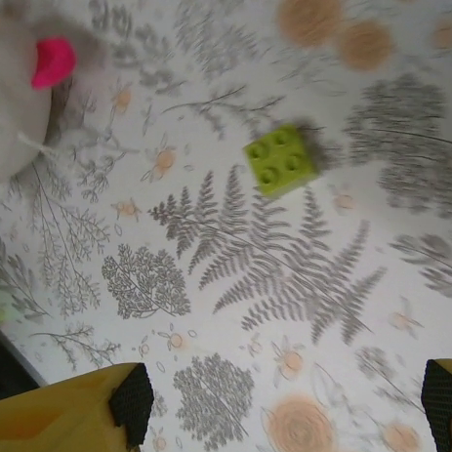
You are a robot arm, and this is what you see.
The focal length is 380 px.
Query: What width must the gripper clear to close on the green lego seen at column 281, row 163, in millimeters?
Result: 31mm.
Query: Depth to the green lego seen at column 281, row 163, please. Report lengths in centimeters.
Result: 21.2cm.
